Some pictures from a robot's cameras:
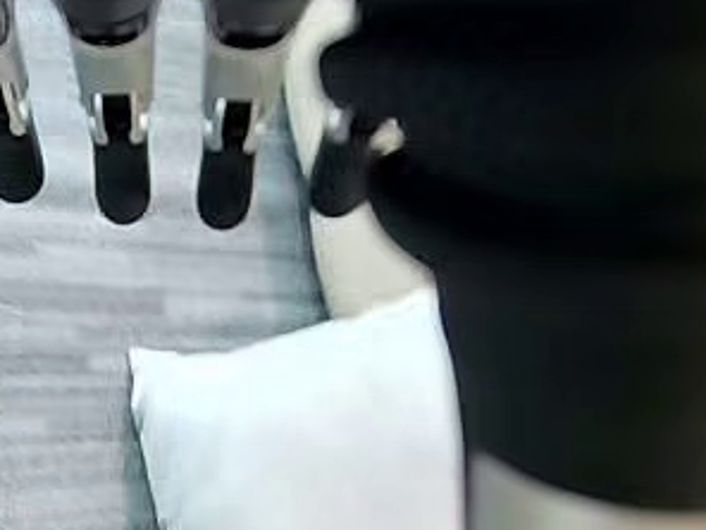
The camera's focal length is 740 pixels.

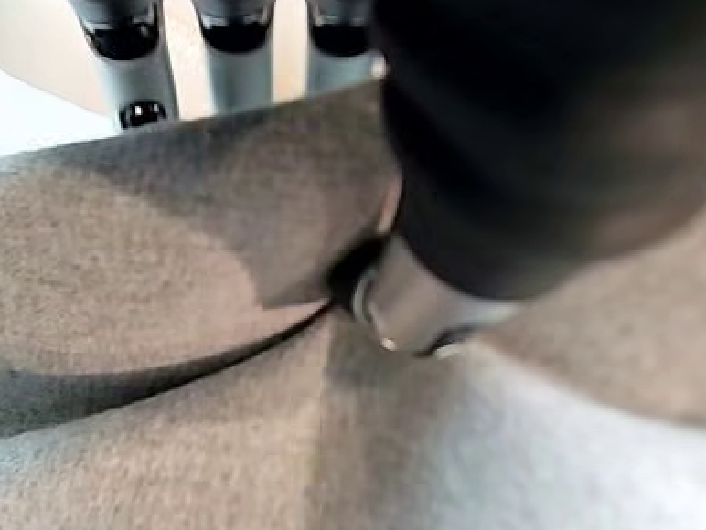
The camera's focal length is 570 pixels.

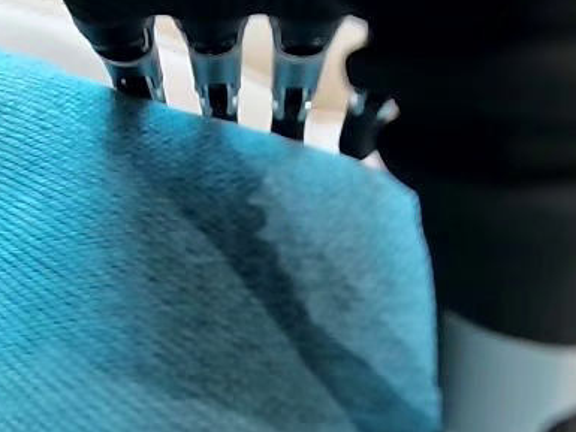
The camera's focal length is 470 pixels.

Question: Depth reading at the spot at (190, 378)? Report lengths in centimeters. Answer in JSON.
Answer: {"estimate_cm": 10.2}

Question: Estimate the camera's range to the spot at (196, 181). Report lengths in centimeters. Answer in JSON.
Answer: {"estimate_cm": 13.0}

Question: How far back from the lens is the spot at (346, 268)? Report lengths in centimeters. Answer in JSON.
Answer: {"estimate_cm": 12.4}

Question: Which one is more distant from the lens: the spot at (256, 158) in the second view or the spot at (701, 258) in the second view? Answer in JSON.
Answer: {"estimate": "spot at (701, 258) in the second view"}

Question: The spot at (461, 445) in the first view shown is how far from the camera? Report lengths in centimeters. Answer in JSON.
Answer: {"estimate_cm": 7.8}

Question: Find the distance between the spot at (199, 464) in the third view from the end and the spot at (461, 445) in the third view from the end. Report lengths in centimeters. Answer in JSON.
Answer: {"estimate_cm": 59.6}

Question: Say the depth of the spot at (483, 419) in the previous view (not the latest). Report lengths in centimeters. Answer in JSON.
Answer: {"estimate_cm": 11.5}

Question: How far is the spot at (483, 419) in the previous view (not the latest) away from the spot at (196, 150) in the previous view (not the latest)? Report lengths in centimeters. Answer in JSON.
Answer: {"estimate_cm": 7.6}

